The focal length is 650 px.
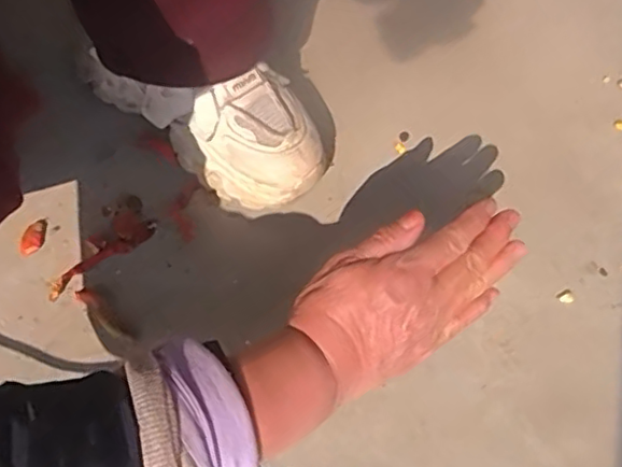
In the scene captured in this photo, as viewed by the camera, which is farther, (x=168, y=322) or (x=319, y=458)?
(x=168, y=322)

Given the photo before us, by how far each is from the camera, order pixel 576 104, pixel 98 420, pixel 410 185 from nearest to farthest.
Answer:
pixel 98 420 < pixel 410 185 < pixel 576 104

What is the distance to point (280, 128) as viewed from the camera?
1.687ft

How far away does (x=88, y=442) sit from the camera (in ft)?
0.92

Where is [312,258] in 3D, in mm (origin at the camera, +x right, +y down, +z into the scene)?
(1, 21, 540)

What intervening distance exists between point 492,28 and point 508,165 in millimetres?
179

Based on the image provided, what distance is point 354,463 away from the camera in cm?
45.5

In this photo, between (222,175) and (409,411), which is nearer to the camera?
(409,411)

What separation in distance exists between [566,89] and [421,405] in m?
0.36

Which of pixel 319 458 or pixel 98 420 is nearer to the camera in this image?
pixel 98 420

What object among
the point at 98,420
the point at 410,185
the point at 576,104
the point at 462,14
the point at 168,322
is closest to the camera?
the point at 98,420

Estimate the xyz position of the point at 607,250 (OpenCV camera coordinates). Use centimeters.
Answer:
(24.8, 1.4, 54.5)

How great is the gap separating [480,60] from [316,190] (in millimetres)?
231

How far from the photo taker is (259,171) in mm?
519

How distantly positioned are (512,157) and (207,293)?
300 millimetres

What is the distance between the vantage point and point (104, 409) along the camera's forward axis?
294 mm

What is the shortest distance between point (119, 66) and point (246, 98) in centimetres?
9.9

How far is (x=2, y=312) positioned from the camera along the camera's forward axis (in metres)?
0.49

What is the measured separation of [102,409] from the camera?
0.29 metres

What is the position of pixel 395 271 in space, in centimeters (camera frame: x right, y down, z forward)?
(4.8, 2.2, 37.0)

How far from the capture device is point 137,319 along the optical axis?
50.7 centimetres

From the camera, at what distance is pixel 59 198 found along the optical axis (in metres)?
0.55

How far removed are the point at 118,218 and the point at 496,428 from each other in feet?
1.12
